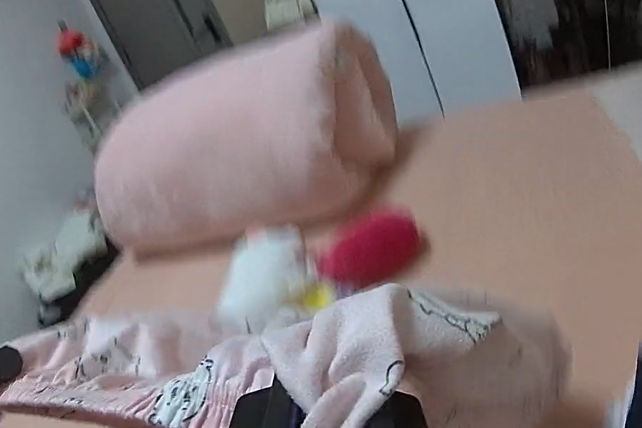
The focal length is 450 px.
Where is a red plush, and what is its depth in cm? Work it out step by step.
Location: (379, 244)
Edges: (321, 274), (417, 226)
Apparent size = sqrt((417 - 321)^2 + (274 - 226)^2) = 107 px
Physical size: about 18.6 cm
Depth = focal length * physical size / apparent size = 450 * 18.6 / 107 = 78.2 cm
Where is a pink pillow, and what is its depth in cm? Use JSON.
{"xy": [275, 131], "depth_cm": 86.7}
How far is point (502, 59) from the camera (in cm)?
204.9
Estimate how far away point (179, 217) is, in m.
1.028
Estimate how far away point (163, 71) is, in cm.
261.7
